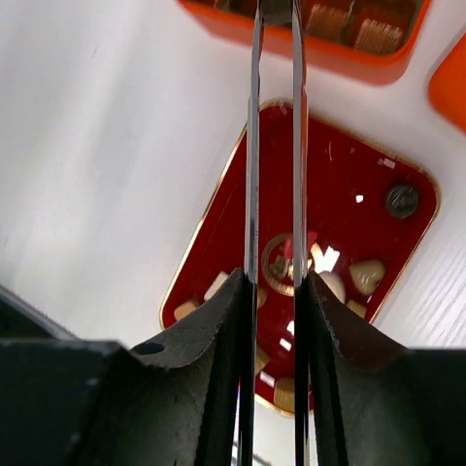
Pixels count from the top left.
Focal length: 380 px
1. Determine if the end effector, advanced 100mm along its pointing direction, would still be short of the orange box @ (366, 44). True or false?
true
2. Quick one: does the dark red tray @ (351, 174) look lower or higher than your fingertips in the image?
The dark red tray @ (351, 174) is higher in the image.
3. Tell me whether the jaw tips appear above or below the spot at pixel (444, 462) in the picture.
The jaw tips appear above the spot at pixel (444, 462) in the picture.
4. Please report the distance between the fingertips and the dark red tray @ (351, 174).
The dark red tray @ (351, 174) sits 186mm from the gripper's fingertips.
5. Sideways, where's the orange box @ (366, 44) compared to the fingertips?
The side-to-side move that centers the gripper on the orange box @ (366, 44) is 67mm to the right.
